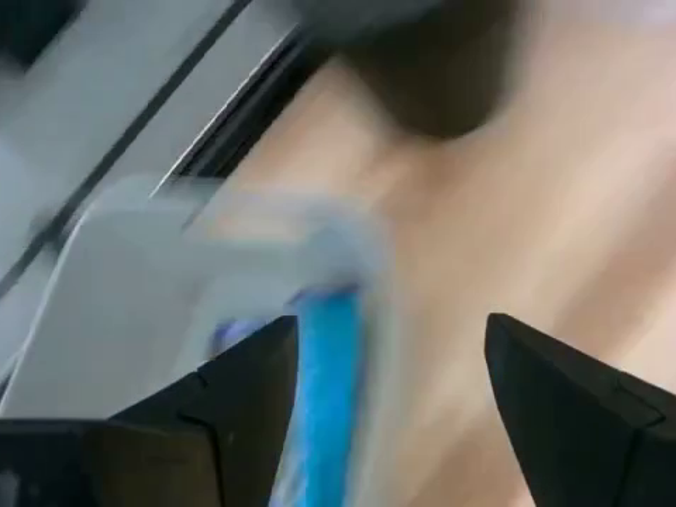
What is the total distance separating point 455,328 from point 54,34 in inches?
108.58

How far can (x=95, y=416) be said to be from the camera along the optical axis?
21.1 centimetres

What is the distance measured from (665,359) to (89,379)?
0.25 metres

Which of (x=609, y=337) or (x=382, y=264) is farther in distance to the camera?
(x=382, y=264)

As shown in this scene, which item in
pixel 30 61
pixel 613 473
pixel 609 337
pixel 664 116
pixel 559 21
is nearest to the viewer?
pixel 613 473

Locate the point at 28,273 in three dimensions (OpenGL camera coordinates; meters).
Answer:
(-1.189, -0.079, -1.785)

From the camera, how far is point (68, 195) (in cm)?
184.5

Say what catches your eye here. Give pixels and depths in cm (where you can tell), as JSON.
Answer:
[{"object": "blue wrapper", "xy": [327, 380]}, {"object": "blurred pale tub", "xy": [168, 303], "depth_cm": 24.3}]

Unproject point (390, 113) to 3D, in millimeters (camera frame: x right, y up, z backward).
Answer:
(26, 69, -223)

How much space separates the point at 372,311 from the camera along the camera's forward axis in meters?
0.22

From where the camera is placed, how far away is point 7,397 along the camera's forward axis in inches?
7.38

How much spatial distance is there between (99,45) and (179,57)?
0.54 metres

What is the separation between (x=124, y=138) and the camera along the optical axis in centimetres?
183.0

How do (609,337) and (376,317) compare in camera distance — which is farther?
(376,317)

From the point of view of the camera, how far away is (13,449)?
3.5 centimetres

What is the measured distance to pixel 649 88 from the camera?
21.8 centimetres

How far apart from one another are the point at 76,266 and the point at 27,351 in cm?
3.9

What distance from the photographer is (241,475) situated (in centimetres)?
6.9
